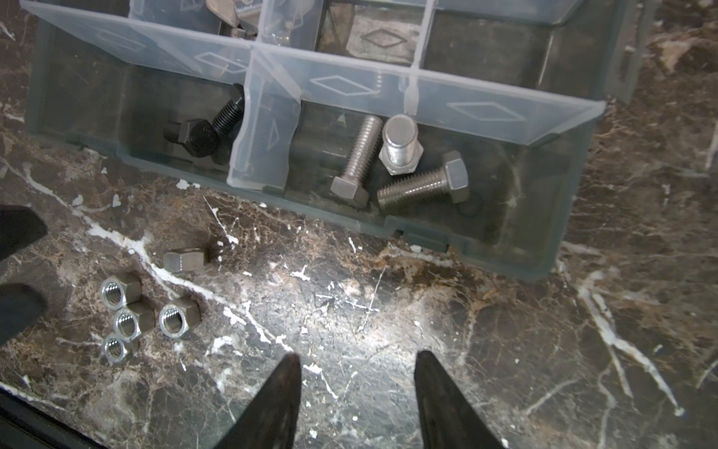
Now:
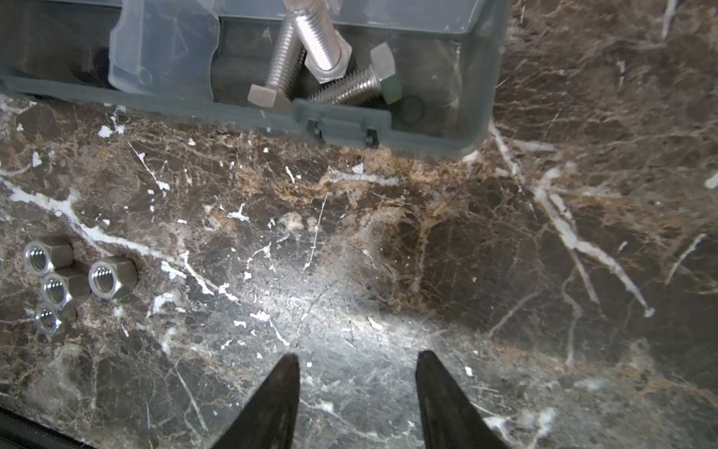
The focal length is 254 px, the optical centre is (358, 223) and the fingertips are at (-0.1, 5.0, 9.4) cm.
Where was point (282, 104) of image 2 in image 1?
[359, 195]
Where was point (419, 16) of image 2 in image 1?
[488, 129]
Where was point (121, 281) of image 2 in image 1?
[189, 324]
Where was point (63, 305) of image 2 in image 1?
[132, 338]
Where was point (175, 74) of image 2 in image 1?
[267, 161]
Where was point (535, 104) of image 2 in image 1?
[584, 212]
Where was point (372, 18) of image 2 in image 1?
[444, 124]
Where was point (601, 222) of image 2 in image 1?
[639, 324]
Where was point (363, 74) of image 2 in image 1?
[434, 175]
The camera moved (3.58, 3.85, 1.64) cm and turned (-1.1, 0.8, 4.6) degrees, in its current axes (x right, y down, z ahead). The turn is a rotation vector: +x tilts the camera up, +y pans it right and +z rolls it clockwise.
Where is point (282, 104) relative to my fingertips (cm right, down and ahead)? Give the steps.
In image 1: (359, 195)
Lens distortion: small
With the camera's turn undone = (359, 195) rotated by (1.1, -0.8, -4.6) degrees = (353, 190)
Shift in y = 190 - 104 = 86 px
Pixels from centre = 190 - 223 = -33 px
Depth = (focal length * move down - pixels from centre * move ahead) / shift = (254 * 3.85 - (-33) * 1.64) / 86 = (977.9 - (-54.12)) / 86 = 1032.02 / 86 = 12.0 cm
Right of the camera ~ -3.6 cm
Down from the camera ~ -5.3 cm
Offset = (right, down, depth) - fingertips = (-3.6, -5.3, 12.0) - (-0.1, 5.0, 9.4) = (-3.5, -10.3, 2.6) cm
If I closed now, would that point be between the fingertips? no
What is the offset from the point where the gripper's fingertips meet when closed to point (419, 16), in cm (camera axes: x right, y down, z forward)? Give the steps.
In image 1: (488, 129)
Lens distortion: small
With the camera's turn undone = (488, 129) rotated by (1.1, -0.8, -4.6) degrees = (476, 114)
Shift in y = 114 - 16 = 98 px
Pixels from centre = 114 - 223 = -109 px
Depth = (focal length * move down - pixels from centre * move ahead) / shift = (254 * 3.85 - (-109) * 1.64) / 98 = (977.9 - (-178.76)) / 98 = 1156.66 / 98 = 11.8 cm
Right of the camera ~ 2.9 cm
Down from the camera ~ -9.0 cm
Offset = (right, down, depth) - fingertips = (2.9, -9.0, 11.8) - (-0.1, 5.0, 9.4) = (3.0, -14.0, 2.4) cm
If I closed now, would that point be between the fingertips? no
